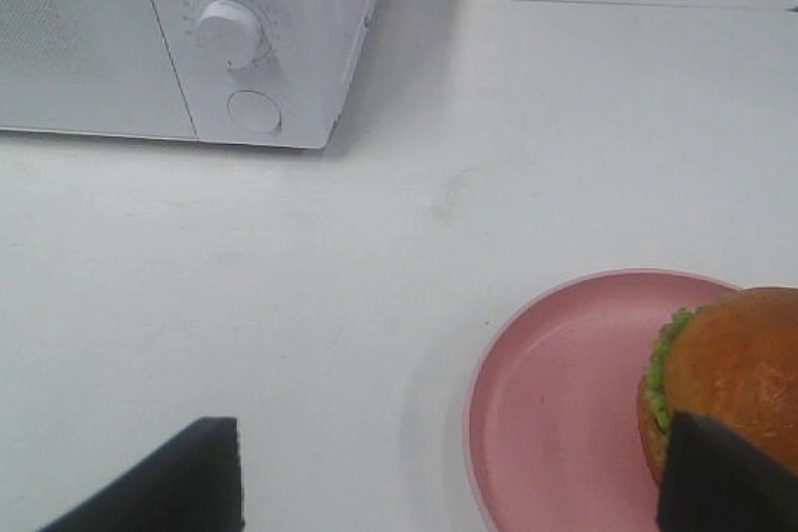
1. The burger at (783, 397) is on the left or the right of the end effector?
right
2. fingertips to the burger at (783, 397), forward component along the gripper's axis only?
around 14.9 cm
